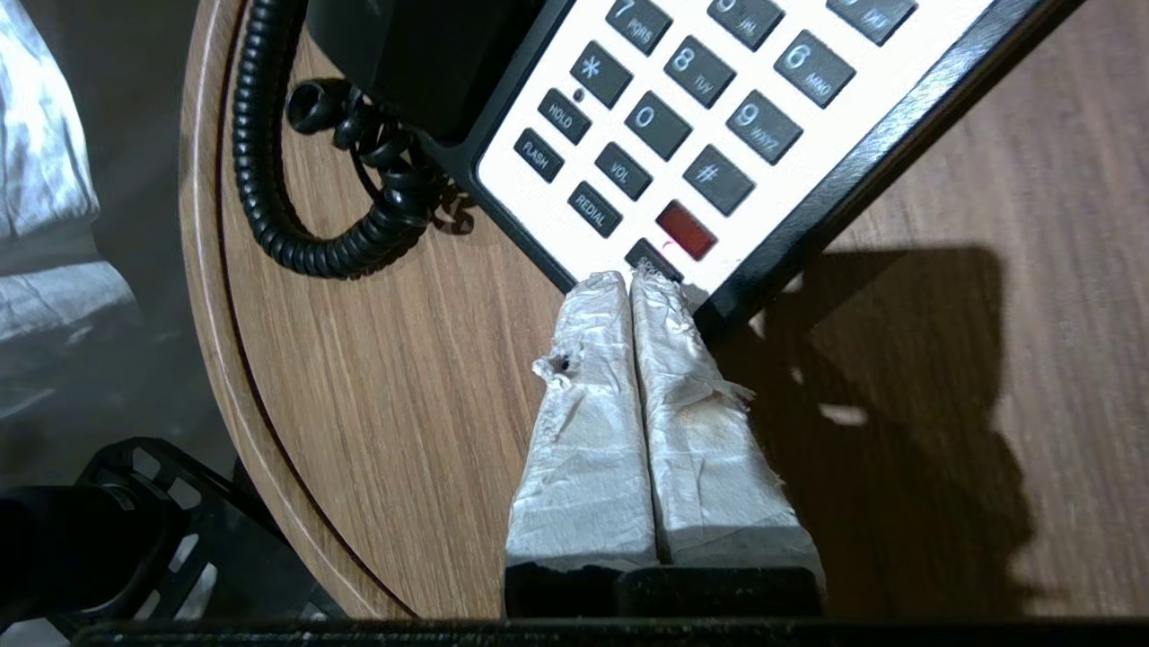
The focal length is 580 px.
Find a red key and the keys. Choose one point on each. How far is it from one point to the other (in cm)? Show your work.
Red key: at (688, 229), depth ≈ 14.2 cm
Keys: at (668, 134), depth ≈ 13.8 cm
Offset across the image ≈ 2.3 cm
Depth offset = 14.2 - 13.8 = 0.4 cm
Total distance = √(offset across the image² + depth offset²) = √(2.3² + 0.4²) = 2.3 cm
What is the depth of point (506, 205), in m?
0.16
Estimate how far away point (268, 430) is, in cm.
26.0
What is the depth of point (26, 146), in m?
0.36
